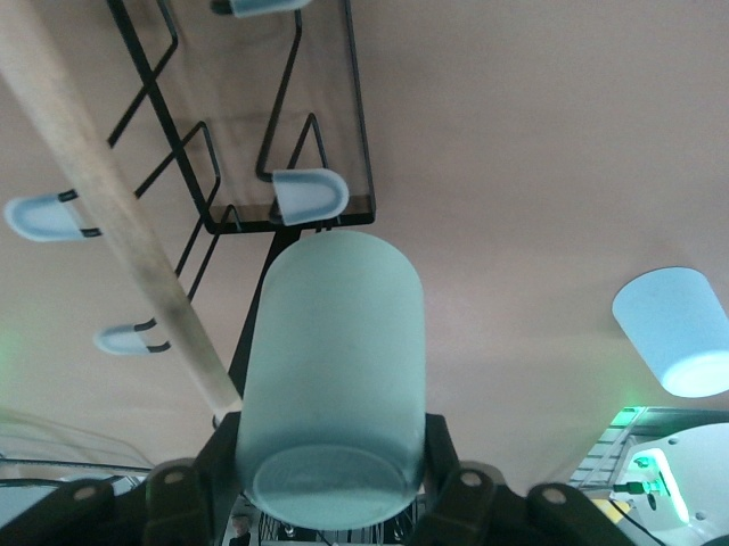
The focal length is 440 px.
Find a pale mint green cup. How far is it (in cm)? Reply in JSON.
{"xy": [336, 388], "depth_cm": 12.3}
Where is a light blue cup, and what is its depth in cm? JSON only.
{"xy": [674, 330], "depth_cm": 32.8}
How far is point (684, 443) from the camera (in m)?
0.500
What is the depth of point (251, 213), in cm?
34.1
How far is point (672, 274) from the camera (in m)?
0.353
